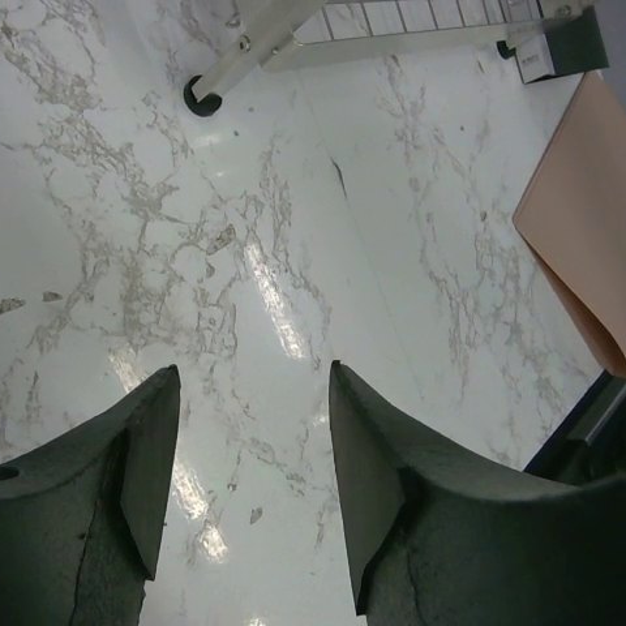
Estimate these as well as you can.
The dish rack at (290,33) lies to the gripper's right.
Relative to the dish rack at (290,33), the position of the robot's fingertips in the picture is lower.
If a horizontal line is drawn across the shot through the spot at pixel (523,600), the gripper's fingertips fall above it.
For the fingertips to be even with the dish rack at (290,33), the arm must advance 19 cm.
